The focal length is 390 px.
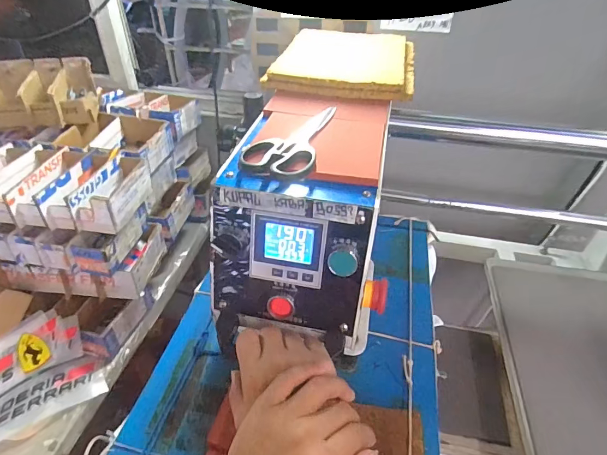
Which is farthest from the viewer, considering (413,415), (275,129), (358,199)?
(413,415)

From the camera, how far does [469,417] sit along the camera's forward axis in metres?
0.684

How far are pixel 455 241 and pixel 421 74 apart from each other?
0.483 meters

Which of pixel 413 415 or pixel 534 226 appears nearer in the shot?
pixel 413 415

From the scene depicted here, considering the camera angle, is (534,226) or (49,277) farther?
(534,226)

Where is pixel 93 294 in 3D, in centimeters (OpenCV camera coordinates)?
(-43.5, 13.9, 80.3)

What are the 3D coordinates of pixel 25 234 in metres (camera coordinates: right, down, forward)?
(-0.517, 0.014, 0.722)

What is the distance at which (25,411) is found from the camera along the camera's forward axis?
2.253ft

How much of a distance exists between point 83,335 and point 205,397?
1.247 ft

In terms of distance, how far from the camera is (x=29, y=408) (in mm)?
688

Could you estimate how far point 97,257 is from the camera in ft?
2.386

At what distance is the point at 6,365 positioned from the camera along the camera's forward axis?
28.95 inches

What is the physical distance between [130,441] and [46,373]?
357 millimetres

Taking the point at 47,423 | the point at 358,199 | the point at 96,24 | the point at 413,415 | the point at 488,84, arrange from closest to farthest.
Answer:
the point at 358,199, the point at 413,415, the point at 47,423, the point at 488,84, the point at 96,24

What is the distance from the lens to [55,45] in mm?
1894

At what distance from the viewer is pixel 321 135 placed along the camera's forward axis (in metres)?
0.418

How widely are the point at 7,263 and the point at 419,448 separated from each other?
825 millimetres

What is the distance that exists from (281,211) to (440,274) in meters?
1.009

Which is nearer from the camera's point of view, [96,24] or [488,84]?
[488,84]

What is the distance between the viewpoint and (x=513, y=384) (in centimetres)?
65.1

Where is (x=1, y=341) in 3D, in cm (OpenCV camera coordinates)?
(-56.6, 21.5, 72.9)

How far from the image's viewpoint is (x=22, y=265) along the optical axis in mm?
758

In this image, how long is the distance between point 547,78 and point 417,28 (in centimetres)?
31.3
